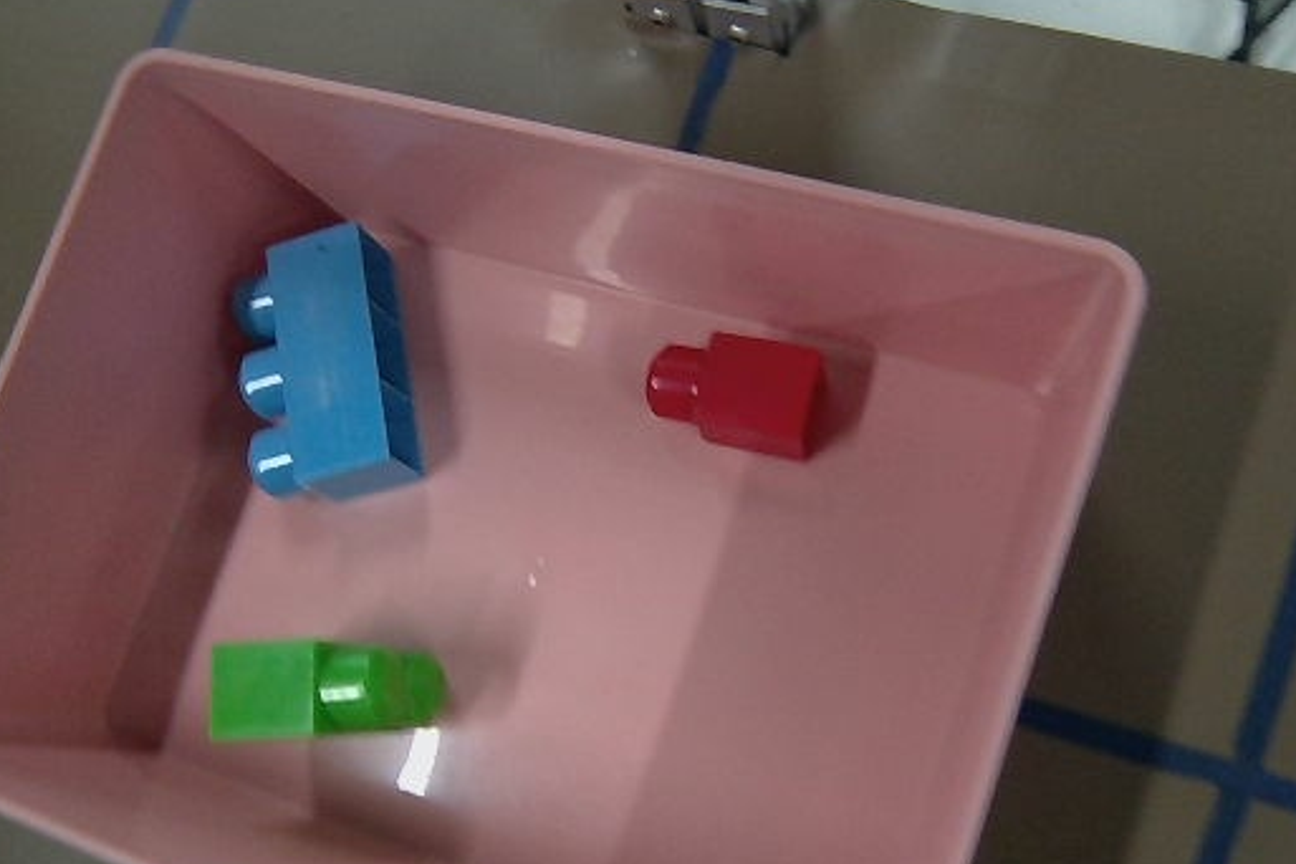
Hey, how wide's the green block at pixel <276, 690>? [centimeters]
Answer:
About 3.0 cm
Hey, how wide's the blue block at pixel <332, 370>? [centimeters]
Answer:
About 6.2 cm
Whats the length of the blue block at pixel <332, 370>
[centimeters]
Answer:
About 9.7 cm
